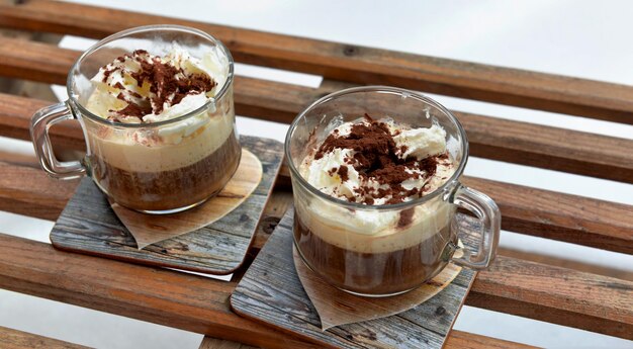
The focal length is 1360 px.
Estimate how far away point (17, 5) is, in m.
0.86
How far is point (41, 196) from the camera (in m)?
0.73
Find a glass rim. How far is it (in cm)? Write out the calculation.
Location: (377, 206)
Edges: (284, 148), (466, 150)
Span in the image = sqrt((466 - 284)^2 + (150 - 148)^2) = 182 px
Physical span ≈ 8.2 cm
Distance = focal length * physical span / span in the image = 1360 * 8.2 / 182 = 61.3 cm
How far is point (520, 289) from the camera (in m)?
0.67
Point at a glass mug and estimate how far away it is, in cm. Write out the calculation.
Location: (362, 226)
Edges: (322, 98), (429, 278)
Span in the image = sqrt((429 - 322)^2 + (278 - 98)^2) = 209 px
Physical span ≈ 9.8 cm
Distance = focal length * physical span / span in the image = 1360 * 9.8 / 209 = 63.8 cm
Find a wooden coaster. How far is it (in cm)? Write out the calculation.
Location: (182, 249)
Edges: (53, 243), (261, 212)
Span in the image = sqrt((261 - 53)^2 + (243 - 212)^2) = 210 px
Physical span ≈ 10.8 cm
Distance = focal length * physical span / span in the image = 1360 * 10.8 / 210 = 69.9 cm
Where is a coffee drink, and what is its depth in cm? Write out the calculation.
Location: (383, 188)
Edges: (367, 293), (385, 119)
Span in the image = sqrt((385 - 367)^2 + (293 - 119)^2) = 175 px
Physical span ≈ 8.1 cm
Distance = focal length * physical span / span in the image = 1360 * 8.1 / 175 = 62.9 cm
